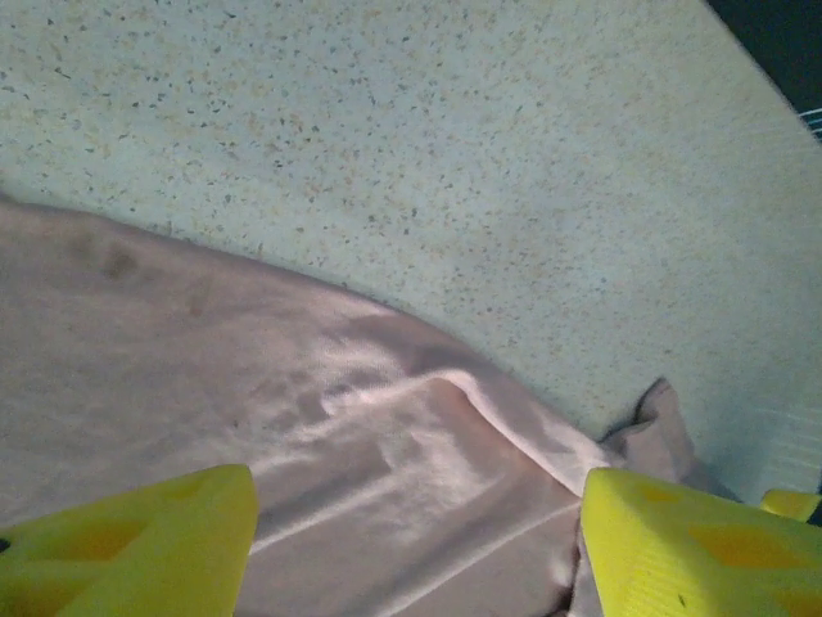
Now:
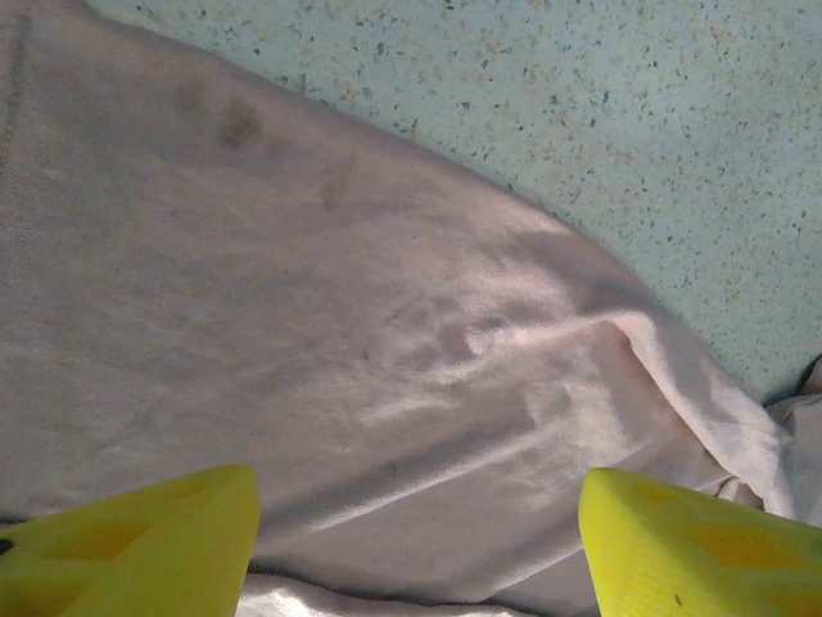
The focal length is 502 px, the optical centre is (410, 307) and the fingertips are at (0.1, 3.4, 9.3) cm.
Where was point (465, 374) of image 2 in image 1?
[324, 432]
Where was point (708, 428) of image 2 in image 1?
[547, 459]
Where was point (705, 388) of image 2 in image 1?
[538, 426]
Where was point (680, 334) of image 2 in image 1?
[506, 384]
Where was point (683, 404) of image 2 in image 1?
[521, 440]
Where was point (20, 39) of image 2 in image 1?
out of view
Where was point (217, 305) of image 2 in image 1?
[108, 394]
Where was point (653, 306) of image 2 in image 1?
[479, 363]
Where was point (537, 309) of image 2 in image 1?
[375, 374]
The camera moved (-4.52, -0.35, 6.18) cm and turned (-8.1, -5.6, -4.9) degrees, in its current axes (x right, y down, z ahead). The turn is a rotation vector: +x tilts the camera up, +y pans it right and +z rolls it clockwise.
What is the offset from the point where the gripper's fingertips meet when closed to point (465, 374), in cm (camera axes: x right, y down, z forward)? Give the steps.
In image 1: (324, 432)
Lens distortion: small
Without the rotation = (324, 432) rotated by (8.1, 5.6, 4.9) degrees = (368, 352)
Parallax in x = 368 - 465 = -97 px
Pixels from centre = 368 - 410 = -42 px
Depth = (focal length * move right - pixels from centre * move ahead) / parallax = (502 * (-4.52) - (-42) * 6.18) / (-97) = (-2269.04 - (-259.56)) / (-97) = -2009.48 / (-97) = 20.7 cm
Right of the camera = (x - centre x) * depth / focal length = (465 - 410) * 20.7 / 502 = 2.3 cm
Down from the camera = (y - centre y) * depth / focal length = (374 - 307) * 20.7 / 502 = 2.8 cm
Offset = (right, down, depth) - fingertips = (2.3, 2.8, 20.7) - (0.1, 3.4, 9.3) = (2.2, -0.6, 11.4) cm
Between the fingers? no
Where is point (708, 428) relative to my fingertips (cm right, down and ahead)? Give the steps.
In image 1: (547, 459)
Lens distortion: small
Without the rotation = (547, 459) rotated by (8.1, 5.6, 4.9) degrees = (585, 401)
Parallax in x = 585 - 708 = -123 px
Pixels from centre = 585 - 410 = 175 px
Depth = (focal length * move right - pixels from centre * move ahead) / parallax = (502 * (-4.52) - 175 * 6.18) / (-123) = (-2269.04 - 1081.5) / (-123) = -3350.54 / (-123) = 27.2 cm
Right of the camera ~ 16.3 cm
Down from the camera ~ 6.6 cm
Offset = (right, down, depth) - fingertips = (16.3, 6.6, 27.2) - (0.1, 3.4, 9.3) = (16.2, 3.2, 17.9) cm
Between the fingers? no
